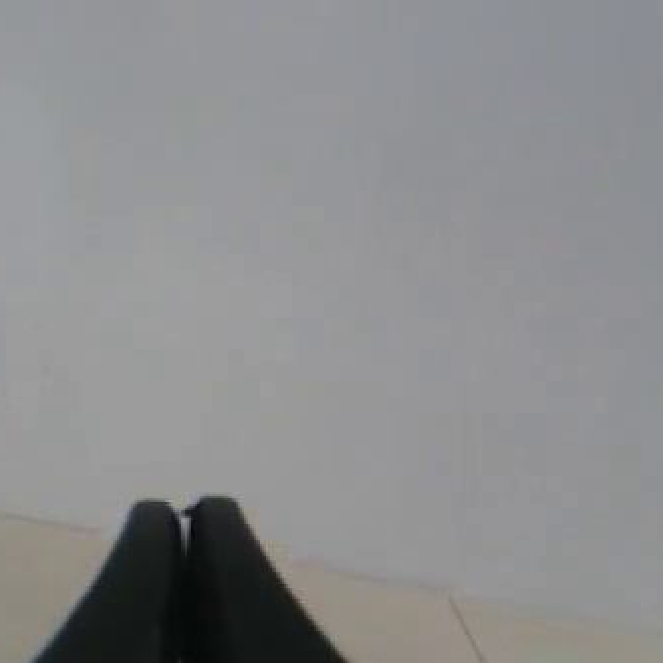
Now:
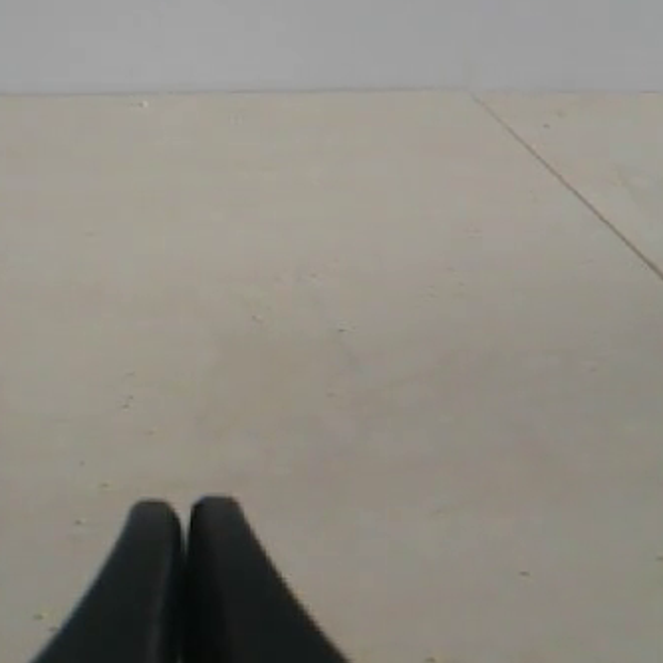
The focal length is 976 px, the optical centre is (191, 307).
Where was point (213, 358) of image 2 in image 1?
out of view
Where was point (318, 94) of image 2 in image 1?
[312, 574]
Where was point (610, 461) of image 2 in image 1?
out of view
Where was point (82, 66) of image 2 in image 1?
[110, 516]
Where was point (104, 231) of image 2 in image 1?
out of view
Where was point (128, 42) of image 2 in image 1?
hidden
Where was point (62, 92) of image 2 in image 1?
[87, 534]
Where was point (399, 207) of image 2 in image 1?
out of view
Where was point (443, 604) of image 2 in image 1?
out of view
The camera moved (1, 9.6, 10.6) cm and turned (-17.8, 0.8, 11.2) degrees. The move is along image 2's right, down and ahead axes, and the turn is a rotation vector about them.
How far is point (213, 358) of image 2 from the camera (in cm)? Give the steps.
Same point in image 1: out of view, so can't triangulate
Depth ≈ 44.0 cm
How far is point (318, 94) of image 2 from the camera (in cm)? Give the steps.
Same point in image 1: (312, 574)
Lens distortion: small
With the camera's turn undone = (312, 574) rotated by (17.8, -0.8, -11.2) degrees = (313, 240)
Shift in y = 240 - 94 = 146 px
Pixels from centre = 240 - 307 = -67 px
Depth = (focal length * move down - pixels from centre * move ahead) / shift = (976 * 9.6 - (-67) * 10.6) / 146 = (9369.6 - (-710.2)) / 146 = 10079.8 / 146 = 69.0 cm
